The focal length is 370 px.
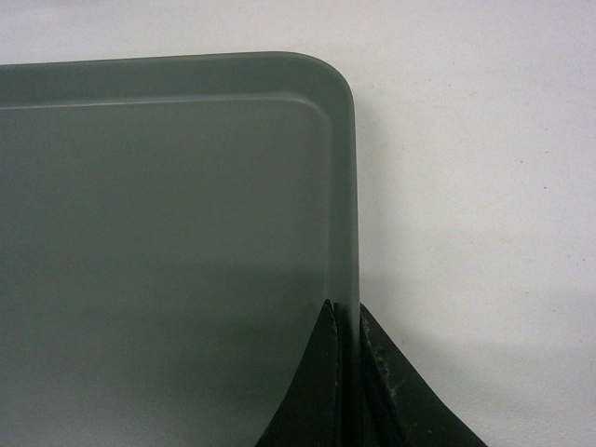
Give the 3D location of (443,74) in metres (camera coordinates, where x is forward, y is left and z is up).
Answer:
(0.169, -0.064, 0.072)

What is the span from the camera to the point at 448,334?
109 mm

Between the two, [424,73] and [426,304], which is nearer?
[426,304]

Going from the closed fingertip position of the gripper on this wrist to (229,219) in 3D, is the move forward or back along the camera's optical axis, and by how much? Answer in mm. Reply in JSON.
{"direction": "forward", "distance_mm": 24}

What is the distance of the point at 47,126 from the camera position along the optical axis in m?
0.167

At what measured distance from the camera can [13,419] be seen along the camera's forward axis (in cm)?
10.0

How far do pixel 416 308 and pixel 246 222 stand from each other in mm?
61

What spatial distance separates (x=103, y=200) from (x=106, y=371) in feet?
0.207

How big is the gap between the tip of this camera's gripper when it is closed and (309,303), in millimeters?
10

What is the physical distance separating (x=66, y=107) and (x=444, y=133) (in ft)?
0.567

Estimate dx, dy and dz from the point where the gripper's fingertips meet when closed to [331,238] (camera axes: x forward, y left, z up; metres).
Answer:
(0.018, 0.000, 0.020)

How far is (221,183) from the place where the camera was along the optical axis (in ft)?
0.438

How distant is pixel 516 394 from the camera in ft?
0.326

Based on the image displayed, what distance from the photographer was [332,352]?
0.078m

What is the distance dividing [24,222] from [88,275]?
41 millimetres

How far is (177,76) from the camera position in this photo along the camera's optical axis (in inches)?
6.52

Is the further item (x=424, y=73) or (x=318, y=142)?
(x=424, y=73)

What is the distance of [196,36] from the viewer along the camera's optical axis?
0.202 m

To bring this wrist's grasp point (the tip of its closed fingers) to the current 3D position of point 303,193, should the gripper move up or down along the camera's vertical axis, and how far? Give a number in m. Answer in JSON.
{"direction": "up", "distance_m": 0.035}

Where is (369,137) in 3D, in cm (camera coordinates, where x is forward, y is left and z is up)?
(15.3, -2.7, 3.8)

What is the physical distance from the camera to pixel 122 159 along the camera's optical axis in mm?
148

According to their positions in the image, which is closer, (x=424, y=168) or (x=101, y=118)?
(x=424, y=168)

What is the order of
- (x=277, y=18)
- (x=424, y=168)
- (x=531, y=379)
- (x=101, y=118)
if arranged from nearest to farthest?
(x=531, y=379)
(x=424, y=168)
(x=101, y=118)
(x=277, y=18)

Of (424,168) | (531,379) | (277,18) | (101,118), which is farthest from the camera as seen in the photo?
(277,18)

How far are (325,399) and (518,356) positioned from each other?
6.8cm

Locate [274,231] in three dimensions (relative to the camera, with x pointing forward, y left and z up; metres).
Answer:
(0.120, 0.010, 0.000)

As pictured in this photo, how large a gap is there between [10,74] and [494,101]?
0.217 meters
